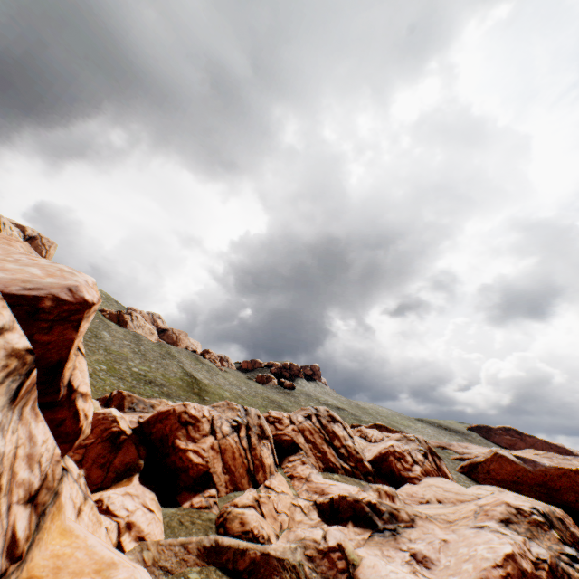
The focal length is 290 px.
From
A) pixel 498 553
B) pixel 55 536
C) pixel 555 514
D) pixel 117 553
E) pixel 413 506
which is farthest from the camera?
pixel 413 506

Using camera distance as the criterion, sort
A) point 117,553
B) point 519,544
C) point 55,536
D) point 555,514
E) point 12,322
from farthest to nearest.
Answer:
point 555,514, point 519,544, point 117,553, point 55,536, point 12,322

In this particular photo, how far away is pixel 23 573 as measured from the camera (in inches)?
285

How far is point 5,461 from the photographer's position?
718cm

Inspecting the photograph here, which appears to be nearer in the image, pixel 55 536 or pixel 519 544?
pixel 55 536

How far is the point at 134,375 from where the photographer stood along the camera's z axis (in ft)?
169

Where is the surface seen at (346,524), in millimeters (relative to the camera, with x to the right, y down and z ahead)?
(4681, 19437, 23969)

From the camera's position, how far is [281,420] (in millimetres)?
42094

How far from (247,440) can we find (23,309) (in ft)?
84.4

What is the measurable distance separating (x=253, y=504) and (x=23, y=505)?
1966 cm

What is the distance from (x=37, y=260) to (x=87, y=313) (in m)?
3.56

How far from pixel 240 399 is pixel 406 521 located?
138 feet

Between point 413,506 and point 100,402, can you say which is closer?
point 413,506

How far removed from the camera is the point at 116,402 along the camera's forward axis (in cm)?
3431

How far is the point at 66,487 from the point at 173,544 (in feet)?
27.3

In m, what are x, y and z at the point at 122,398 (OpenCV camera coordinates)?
(-20.04, 13.09, 34.75)

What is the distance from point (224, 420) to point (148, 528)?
11.9m

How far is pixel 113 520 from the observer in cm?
1762

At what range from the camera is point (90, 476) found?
856 inches

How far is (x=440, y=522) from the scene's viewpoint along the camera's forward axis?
24312 millimetres

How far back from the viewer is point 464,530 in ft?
71.5

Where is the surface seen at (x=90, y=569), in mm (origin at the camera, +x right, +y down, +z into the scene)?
(-5504, 7760, 8023)

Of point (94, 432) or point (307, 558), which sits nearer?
point (307, 558)
